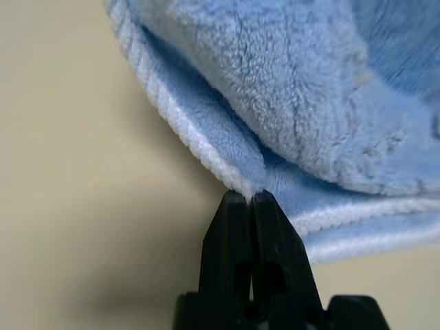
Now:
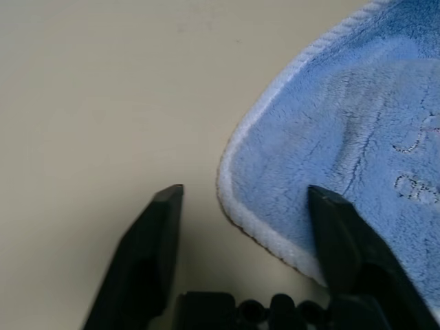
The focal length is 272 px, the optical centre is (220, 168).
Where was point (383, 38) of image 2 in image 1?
out of view
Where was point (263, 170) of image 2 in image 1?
moved
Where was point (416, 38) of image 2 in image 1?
out of view
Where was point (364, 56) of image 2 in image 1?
out of view
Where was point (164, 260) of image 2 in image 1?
on the gripper
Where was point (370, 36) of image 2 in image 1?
out of view
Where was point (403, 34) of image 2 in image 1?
out of view
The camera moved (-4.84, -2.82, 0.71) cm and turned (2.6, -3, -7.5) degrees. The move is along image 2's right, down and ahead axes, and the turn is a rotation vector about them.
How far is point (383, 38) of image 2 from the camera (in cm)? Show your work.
Same point in image 1: out of view, so can't triangulate
Estimated depth ≈ 14.2 cm
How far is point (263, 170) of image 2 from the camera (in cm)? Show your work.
Same point in image 1: it moved, so can't triangulate
Estimated depth ≈ 12.2 cm
